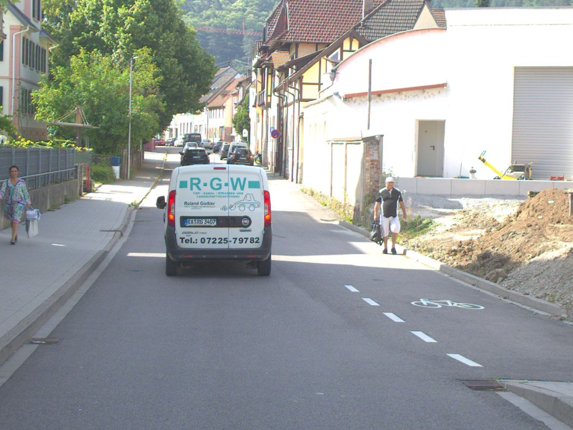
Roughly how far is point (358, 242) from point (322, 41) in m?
43.9

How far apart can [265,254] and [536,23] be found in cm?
2685

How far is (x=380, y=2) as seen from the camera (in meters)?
74.0

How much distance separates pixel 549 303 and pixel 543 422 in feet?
30.4

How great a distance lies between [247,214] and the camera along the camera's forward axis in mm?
20462

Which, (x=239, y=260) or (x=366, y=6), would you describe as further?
(x=366, y=6)

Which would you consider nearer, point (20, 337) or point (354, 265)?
point (20, 337)

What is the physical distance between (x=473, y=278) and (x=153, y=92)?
49.0m

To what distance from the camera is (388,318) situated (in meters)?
15.7

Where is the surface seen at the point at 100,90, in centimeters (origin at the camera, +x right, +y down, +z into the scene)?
(-973, -647, 6732)

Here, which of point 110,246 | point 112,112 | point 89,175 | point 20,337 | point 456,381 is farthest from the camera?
point 112,112

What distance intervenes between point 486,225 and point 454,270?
315 inches

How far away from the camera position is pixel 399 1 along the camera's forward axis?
72371mm

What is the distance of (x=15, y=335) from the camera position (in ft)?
39.9

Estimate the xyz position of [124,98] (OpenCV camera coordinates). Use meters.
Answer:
(-8.60, -6.14, 68.35)

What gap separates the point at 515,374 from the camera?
11.0 meters

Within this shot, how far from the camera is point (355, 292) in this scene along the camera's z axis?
1914 cm

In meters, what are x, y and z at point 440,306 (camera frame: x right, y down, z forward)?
(2.10, 1.25, 17.62)

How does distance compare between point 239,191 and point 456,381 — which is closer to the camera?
point 456,381

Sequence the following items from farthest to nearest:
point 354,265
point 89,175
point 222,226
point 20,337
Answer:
1. point 89,175
2. point 354,265
3. point 222,226
4. point 20,337

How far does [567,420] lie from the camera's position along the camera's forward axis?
340 inches

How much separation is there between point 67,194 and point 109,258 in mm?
16644

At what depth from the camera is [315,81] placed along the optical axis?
70312mm
